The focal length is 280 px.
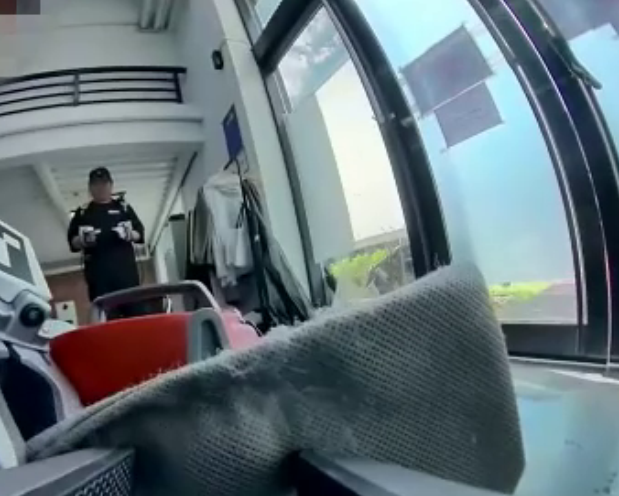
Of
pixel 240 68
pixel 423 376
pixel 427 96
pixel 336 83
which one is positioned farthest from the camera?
pixel 240 68

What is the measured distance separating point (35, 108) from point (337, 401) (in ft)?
11.980

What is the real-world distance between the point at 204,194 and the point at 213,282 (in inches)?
26.05

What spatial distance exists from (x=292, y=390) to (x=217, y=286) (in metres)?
2.031

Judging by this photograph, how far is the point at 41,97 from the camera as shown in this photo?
1.983 m

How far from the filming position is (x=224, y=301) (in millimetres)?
1994

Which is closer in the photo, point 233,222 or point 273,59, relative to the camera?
point 233,222

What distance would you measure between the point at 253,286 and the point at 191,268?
0.672 meters

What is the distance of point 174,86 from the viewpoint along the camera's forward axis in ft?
9.788

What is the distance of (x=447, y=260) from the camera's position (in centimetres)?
139.6

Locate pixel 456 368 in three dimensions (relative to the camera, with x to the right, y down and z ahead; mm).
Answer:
(65, 47, 113)

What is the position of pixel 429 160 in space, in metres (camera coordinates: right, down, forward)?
(0.595, -0.433, 1.429)

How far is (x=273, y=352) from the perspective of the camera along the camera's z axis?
0.098m

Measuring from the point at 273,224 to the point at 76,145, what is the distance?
2.118m

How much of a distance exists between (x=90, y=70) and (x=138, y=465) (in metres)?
3.880

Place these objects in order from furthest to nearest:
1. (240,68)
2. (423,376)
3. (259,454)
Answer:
(240,68)
(423,376)
(259,454)

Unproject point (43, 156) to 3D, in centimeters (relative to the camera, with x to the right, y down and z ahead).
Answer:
(-248.2, -109.5, 193.3)

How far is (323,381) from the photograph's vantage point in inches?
3.93

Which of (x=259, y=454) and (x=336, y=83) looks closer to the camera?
(x=259, y=454)

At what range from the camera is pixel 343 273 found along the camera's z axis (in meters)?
1.977

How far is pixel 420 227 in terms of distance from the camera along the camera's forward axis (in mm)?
1489

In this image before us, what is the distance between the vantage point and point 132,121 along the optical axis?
96.36 inches
